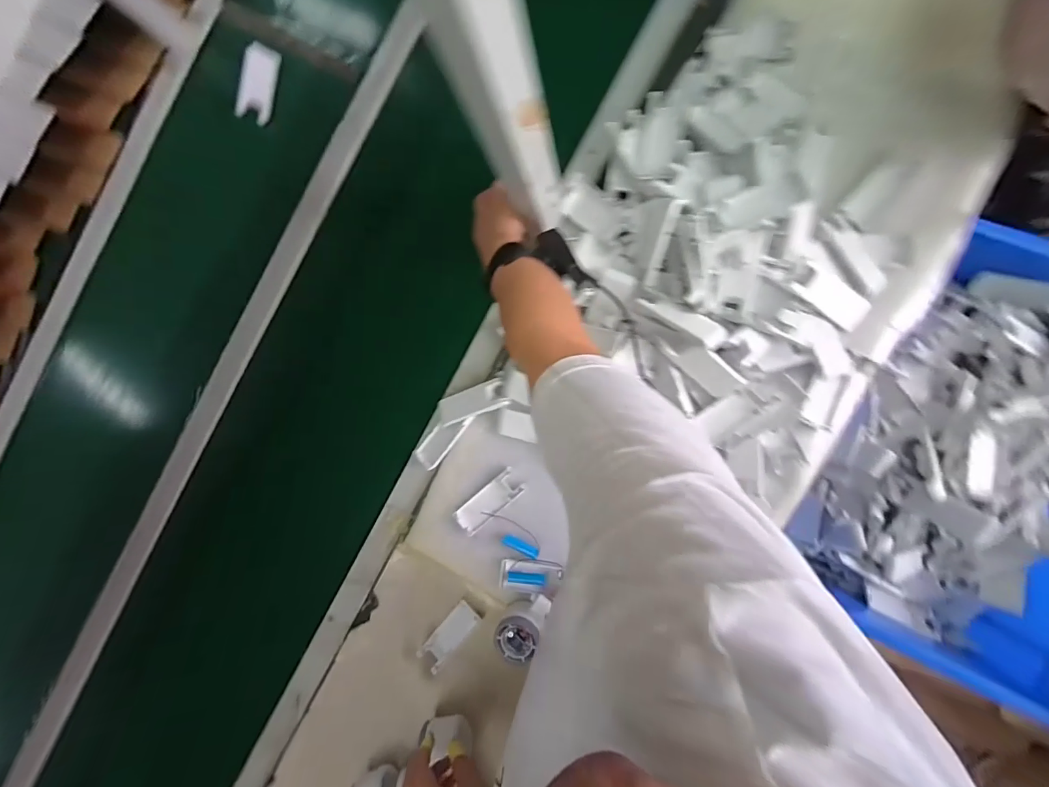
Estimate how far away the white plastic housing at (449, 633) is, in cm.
59.8
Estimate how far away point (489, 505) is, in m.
0.59
